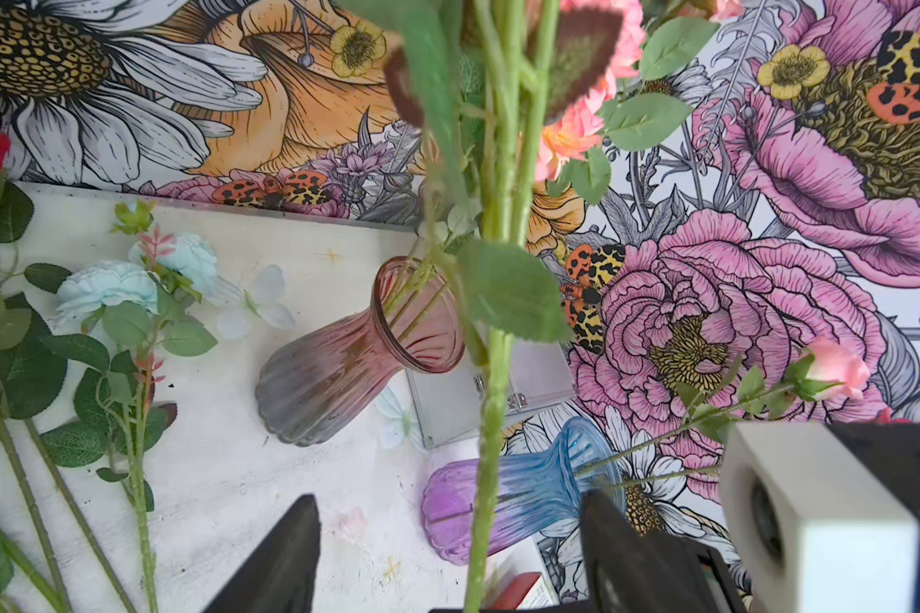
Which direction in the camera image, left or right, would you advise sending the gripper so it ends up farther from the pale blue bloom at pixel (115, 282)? right
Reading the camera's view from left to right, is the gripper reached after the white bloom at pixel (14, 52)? yes
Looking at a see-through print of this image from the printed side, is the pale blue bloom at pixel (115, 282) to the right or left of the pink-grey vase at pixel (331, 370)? left
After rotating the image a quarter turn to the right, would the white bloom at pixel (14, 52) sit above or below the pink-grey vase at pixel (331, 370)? above
